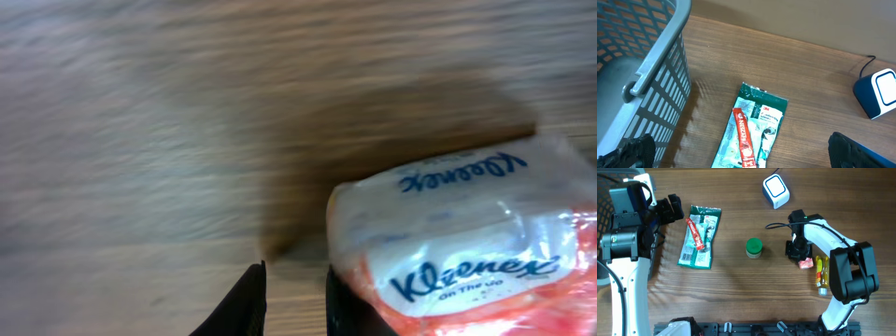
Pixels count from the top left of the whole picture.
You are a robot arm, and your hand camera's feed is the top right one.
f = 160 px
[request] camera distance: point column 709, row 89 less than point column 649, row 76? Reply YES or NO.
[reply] NO.
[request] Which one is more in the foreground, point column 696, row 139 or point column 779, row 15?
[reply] Point column 696, row 139.
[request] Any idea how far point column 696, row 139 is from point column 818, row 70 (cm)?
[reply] 42.0 cm.
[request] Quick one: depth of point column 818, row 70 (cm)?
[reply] 51.5 cm.
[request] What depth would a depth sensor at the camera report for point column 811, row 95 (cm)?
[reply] 47.8 cm.
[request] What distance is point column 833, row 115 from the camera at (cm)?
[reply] 46.0 cm.
